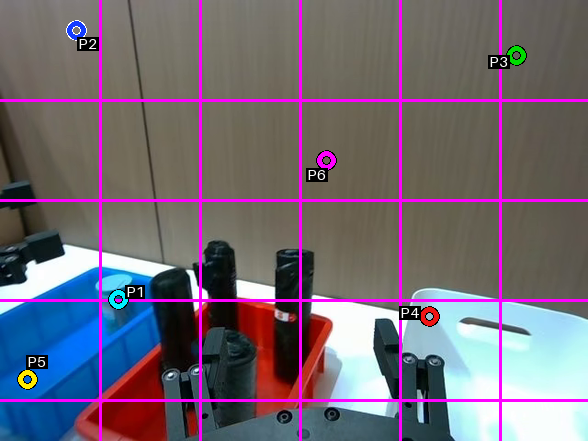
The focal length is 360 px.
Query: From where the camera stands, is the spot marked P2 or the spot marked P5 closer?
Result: the spot marked P5
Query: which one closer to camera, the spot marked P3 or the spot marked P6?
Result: the spot marked P3
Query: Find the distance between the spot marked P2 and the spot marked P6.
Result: roughly 51.1 centimeters
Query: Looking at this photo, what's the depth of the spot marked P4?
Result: roughly 44.7 centimeters
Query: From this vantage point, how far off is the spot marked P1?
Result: roughly 50.5 centimeters
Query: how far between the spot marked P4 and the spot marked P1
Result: roughly 41.9 centimeters
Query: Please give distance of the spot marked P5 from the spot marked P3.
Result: roughly 73.0 centimeters
